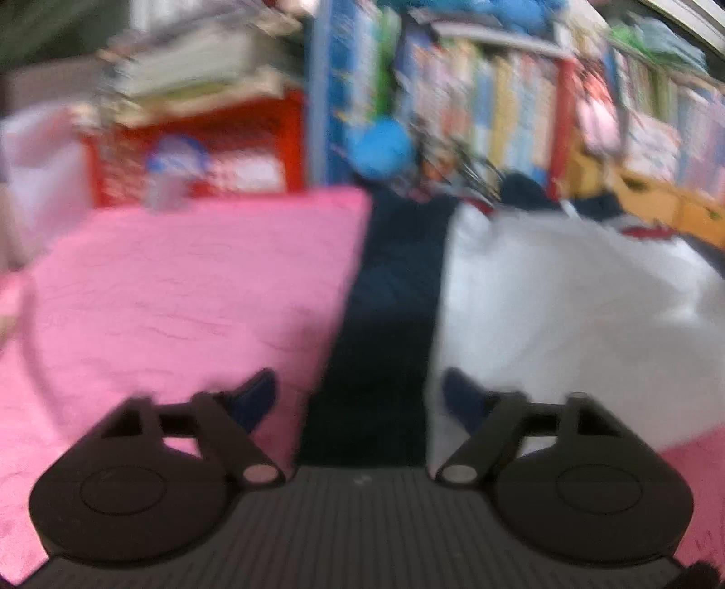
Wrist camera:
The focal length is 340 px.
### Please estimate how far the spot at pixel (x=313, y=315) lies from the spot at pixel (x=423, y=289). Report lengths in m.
approximately 0.077 m

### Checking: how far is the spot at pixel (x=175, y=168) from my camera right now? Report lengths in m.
approximately 0.388 m

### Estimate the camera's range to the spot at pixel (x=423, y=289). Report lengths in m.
approximately 0.177 m

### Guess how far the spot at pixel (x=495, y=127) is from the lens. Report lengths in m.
approximately 0.404 m

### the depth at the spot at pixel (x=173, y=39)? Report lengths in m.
approximately 0.271 m

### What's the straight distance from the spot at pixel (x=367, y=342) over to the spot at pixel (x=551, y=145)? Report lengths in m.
approximately 0.417 m

